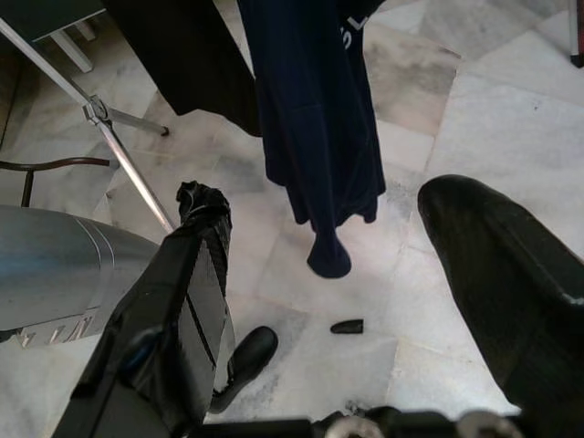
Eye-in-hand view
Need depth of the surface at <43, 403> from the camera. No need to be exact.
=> Roughly 814 millimeters.
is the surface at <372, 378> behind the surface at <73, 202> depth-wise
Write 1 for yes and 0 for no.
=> 0
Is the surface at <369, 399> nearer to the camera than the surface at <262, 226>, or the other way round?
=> The surface at <369, 399>.
